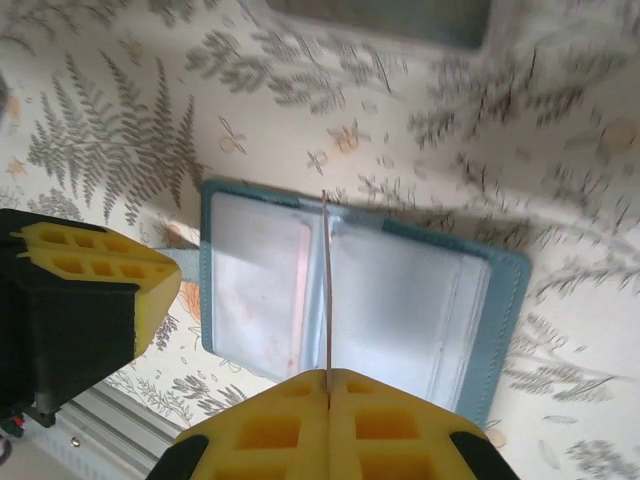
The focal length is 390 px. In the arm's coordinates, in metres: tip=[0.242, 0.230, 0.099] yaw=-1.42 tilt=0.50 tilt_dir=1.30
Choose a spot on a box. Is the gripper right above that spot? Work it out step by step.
Box: at (380, 18)
Where the gripper would land: (413, 279)
Gap right in the picture: about -0.017 m
Gap up in the picture: about 0.104 m
Picture right, in the arm's axes = (cos(yaw), sin(yaw)) = (cos(-1.42), sin(-1.42)) = (0.150, -0.989)
Picture up, in the arm's axes = (-sin(yaw), cos(yaw)) = (0.989, 0.150)
Move = gap right * picture right + gap up * picture up = -0.017 * (0.150, -0.989) + 0.104 * (0.989, 0.150) = (0.100, 0.032) m
Goal = tip + move = (0.242, 0.230) + (0.100, 0.032) = (0.342, 0.262) m
Distance to move = sqrt(0.100^2 + 0.032^2) = 0.105 m
Lined up (within 0.02 m)? 0.105 >= 0.02, so no
